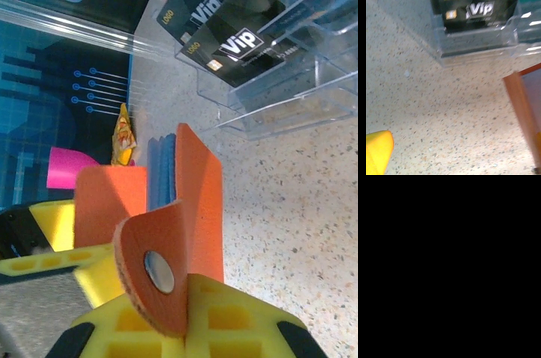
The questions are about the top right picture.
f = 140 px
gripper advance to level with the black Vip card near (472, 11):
11.2 centimetres.
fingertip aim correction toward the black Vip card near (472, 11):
0.9 centimetres right, then 7.7 centimetres up.
